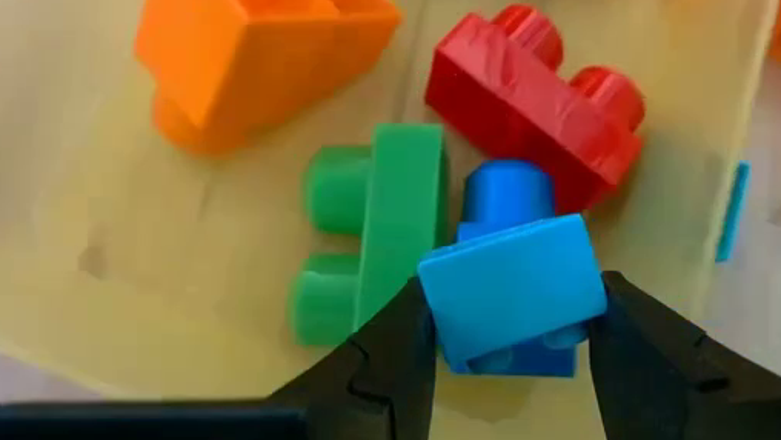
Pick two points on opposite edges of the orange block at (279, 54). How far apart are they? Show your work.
Physical size ≈ 6.5 cm
Opposite edges: (138, 28), (365, 71)
Size in pixels = √((365 - 138)² + (71 - 28)²) = 231 px
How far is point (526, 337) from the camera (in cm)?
8.8
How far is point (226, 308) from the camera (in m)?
0.151
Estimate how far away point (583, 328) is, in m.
0.091
